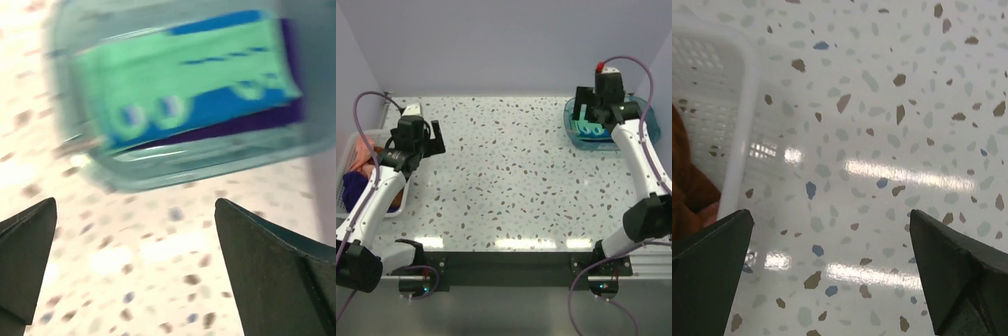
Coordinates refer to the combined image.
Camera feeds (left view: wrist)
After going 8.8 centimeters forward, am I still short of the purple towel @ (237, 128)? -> Yes
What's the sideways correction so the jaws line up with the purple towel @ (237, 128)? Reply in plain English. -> The left/right gap between the gripper fingers and the purple towel @ (237, 128) measures 0.140 meters to the right.
